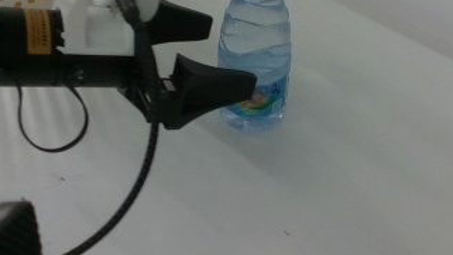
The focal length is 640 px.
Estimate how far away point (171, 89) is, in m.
0.438
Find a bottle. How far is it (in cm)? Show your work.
Position in the image: (256, 34)
Opposite edges: (220, 42), (290, 42)
Apparent size = 290 - 220 = 70 px
Actual size ≈ 5.8 cm
Depth = focal length × actual size / apparent size = 640 × 5.8 / 70 = 53.0 cm
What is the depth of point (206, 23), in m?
0.561
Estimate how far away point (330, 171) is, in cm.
53.9
